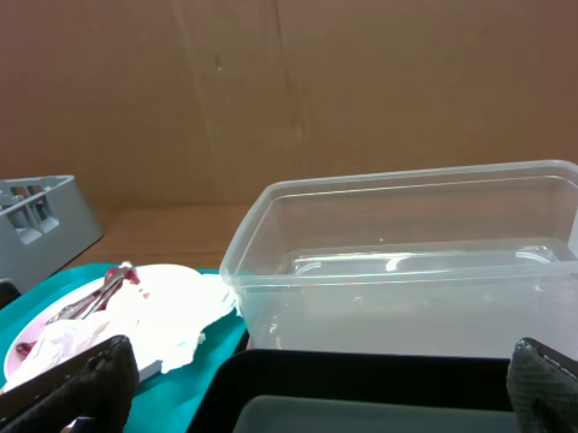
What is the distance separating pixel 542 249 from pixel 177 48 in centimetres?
55.8

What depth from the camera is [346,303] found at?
0.903 feet

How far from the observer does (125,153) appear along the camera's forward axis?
2.306ft

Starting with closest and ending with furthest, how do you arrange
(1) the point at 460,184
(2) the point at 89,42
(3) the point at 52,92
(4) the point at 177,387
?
(4) the point at 177,387, (1) the point at 460,184, (2) the point at 89,42, (3) the point at 52,92

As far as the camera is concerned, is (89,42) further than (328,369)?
Yes

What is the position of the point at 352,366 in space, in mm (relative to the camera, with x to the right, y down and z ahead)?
(46, 108, 280)

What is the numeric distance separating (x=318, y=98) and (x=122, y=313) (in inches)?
15.14

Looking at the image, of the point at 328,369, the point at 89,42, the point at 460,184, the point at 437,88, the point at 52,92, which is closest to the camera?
the point at 328,369

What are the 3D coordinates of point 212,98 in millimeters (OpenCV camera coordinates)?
(-117, -184, 615)

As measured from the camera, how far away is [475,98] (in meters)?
0.522

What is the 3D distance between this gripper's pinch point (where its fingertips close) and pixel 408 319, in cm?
20.2

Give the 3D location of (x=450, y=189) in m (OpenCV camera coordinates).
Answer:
(0.173, -0.029, 0.405)

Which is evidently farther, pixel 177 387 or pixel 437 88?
pixel 437 88

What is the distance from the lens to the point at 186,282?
1.433ft

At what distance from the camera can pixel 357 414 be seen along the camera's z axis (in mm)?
282

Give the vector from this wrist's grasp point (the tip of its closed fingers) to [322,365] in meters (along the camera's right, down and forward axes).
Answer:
(0.017, 0.075, 0.192)

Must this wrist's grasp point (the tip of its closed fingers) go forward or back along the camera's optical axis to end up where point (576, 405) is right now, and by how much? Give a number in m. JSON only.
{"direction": "back", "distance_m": 0.028}

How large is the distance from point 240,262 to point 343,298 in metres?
0.096

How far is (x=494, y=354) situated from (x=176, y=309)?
0.286 m

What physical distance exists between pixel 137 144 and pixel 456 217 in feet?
1.749

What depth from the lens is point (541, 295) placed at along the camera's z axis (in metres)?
0.250

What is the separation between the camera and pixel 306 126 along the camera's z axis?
0.601m

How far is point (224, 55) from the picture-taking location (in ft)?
1.900

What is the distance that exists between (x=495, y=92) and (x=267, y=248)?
1.254 ft

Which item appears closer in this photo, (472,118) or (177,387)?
(177,387)

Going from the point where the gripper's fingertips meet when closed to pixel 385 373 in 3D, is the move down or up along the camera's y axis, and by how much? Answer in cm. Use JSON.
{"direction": "down", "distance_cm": 7.8}

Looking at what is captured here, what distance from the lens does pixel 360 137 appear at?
588 mm
